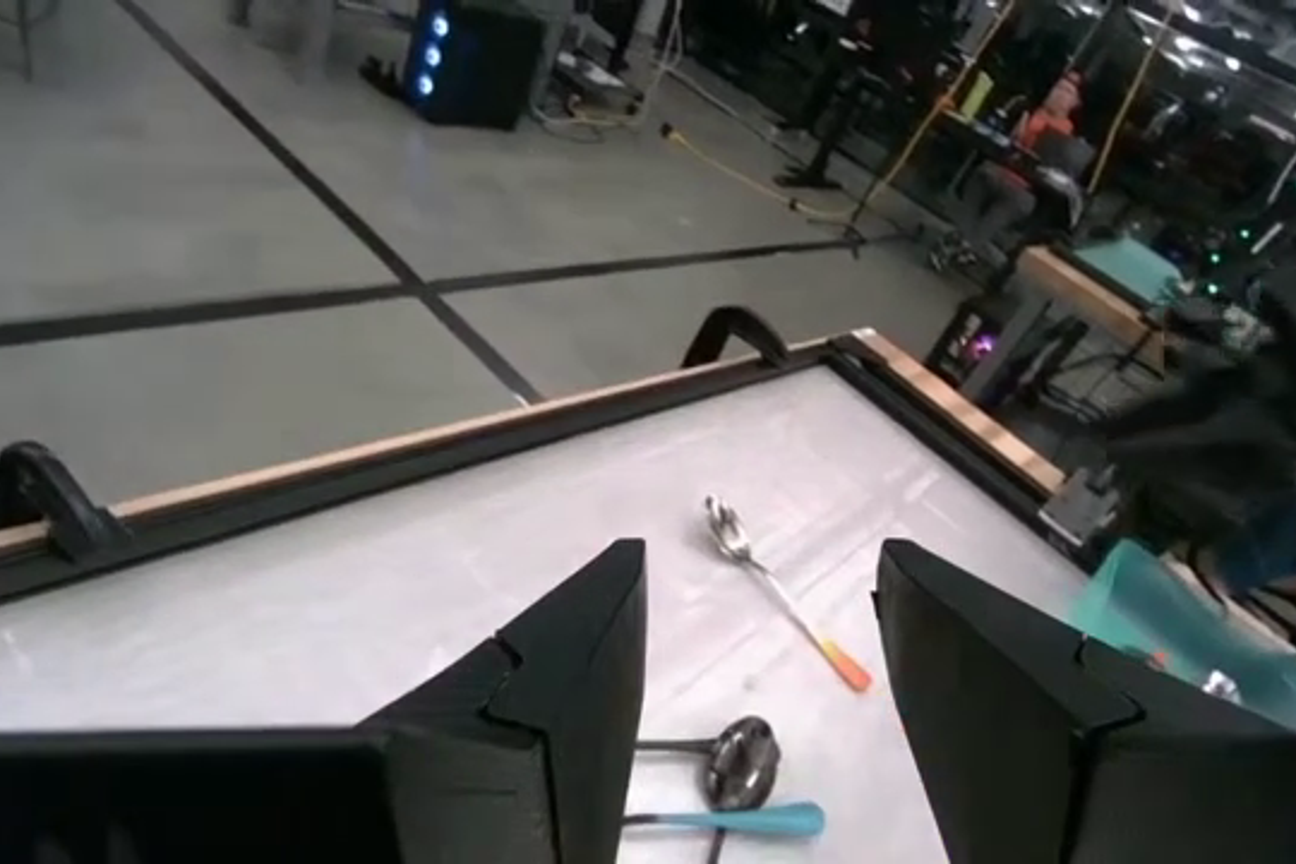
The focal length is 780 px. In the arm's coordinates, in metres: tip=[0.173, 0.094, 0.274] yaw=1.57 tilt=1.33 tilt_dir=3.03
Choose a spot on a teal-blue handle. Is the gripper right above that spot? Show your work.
Teal-blue handle: pixel (793, 819)
Going straight down, the gripper lands: below the image
Offset right in the image ≈ 0.169 m
Offset up in the image ≈ 0.140 m
Image right, in the arm's axes = (cos(yaw), sin(yaw)) = (cos(1.57), sin(1.57)) = (0.001, 1.000)
Image up, in the arm's axes = (-sin(yaw), cos(yaw)) = (-1.000, 0.001)
Move = offset right × image right + offset up × image up = 0.169 × (0.001, 1.000) + 0.140 × (-1.000, 0.001) = (-0.140, 0.169) m
New position = tip + move = (0.173, 0.094) + (-0.140, 0.169) = (0.033, 0.263) m
Distance to move = √((-0.140)² + 0.169²) = 0.219 m
Lined up (within 0.02 m)? 0.219 ≥ 0.02, so no
